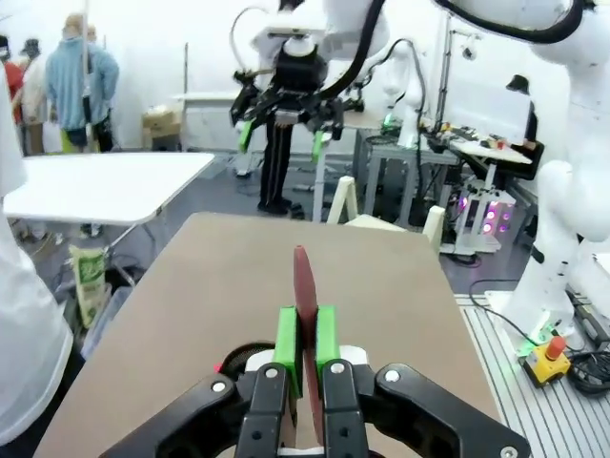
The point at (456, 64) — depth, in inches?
89.7 inches.

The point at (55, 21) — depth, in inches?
122.7 inches.

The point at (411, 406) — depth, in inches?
3.5 inches.

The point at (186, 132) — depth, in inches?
151.3 inches.

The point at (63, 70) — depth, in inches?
73.1 inches.

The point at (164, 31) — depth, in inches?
132.6 inches.

